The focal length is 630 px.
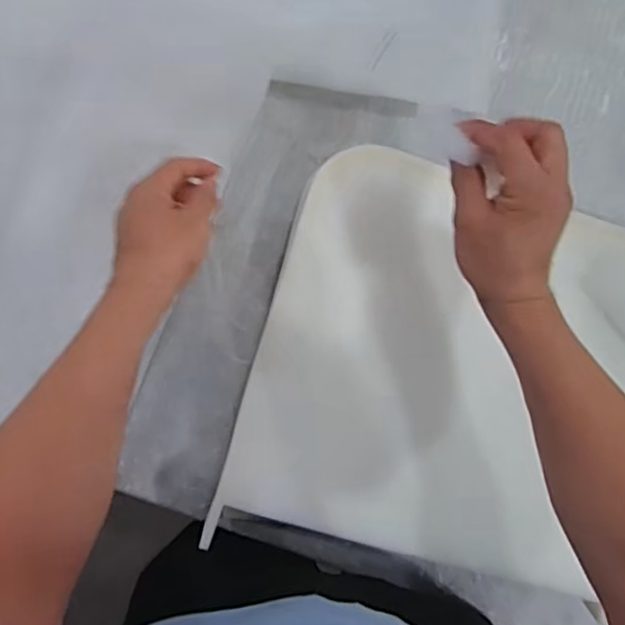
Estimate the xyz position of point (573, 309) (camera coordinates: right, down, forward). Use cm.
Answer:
(27.5, -0.3, 64.8)

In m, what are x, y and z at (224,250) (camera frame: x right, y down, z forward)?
(-0.095, -0.067, 0.687)

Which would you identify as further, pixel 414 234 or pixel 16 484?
pixel 414 234

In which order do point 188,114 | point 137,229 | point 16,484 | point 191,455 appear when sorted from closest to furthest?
point 16,484 < point 137,229 < point 188,114 < point 191,455

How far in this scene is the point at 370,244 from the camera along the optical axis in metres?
0.636

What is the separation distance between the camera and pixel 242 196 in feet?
2.226

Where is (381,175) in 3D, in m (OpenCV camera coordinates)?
(0.069, -0.136, 0.619)

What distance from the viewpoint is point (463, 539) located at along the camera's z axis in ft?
2.268

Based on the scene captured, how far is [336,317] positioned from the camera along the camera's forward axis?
2.091ft

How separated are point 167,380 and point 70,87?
314 millimetres

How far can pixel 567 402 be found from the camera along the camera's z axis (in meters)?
0.443

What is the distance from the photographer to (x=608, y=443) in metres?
0.426

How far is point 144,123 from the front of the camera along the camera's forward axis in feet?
2.082

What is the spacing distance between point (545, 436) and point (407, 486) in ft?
0.832

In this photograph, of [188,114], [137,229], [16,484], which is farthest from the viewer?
[188,114]

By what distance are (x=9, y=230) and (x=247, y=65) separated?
28.9cm

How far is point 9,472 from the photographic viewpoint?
1.265ft

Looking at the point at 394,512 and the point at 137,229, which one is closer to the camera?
the point at 137,229

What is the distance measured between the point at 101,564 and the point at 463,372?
953 mm

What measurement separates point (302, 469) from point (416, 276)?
0.232 m

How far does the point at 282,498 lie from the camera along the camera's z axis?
0.647 m

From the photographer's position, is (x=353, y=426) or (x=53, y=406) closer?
(x=53, y=406)

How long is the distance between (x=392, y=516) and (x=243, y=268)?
314mm
